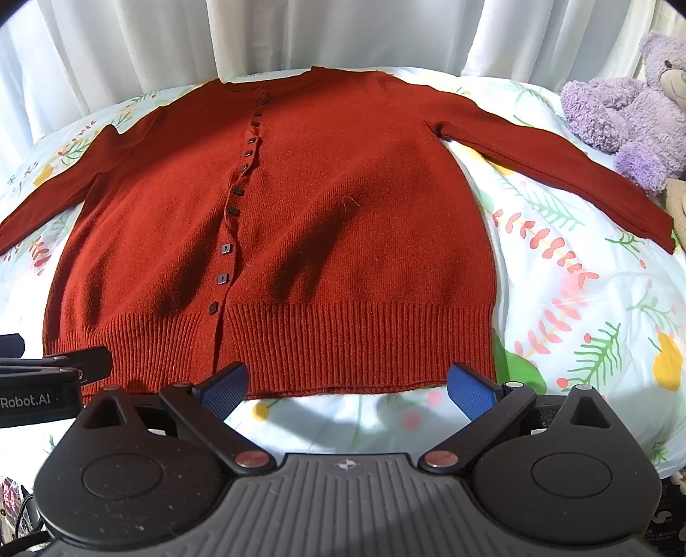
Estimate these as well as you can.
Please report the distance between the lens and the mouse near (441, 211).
I don't see any mouse in this image.

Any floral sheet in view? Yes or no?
Yes.

